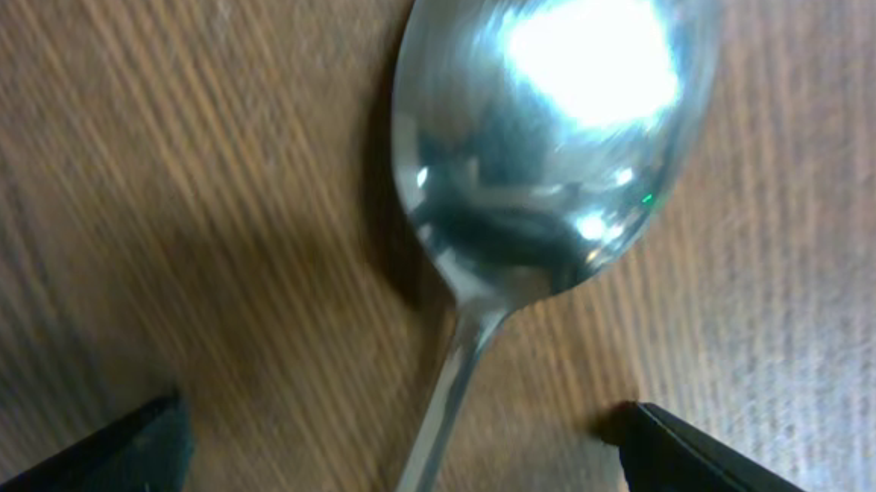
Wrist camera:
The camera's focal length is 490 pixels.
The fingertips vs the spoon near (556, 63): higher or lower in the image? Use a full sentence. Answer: In the image, the fingertips appear lower than the spoon near (556, 63).
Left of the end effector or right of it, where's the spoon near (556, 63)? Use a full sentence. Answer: To line up with the spoon near (556, 63), the gripper must shift right.
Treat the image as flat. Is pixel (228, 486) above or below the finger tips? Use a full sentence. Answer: Pixel (228, 486) appears below the finger tips in the image.
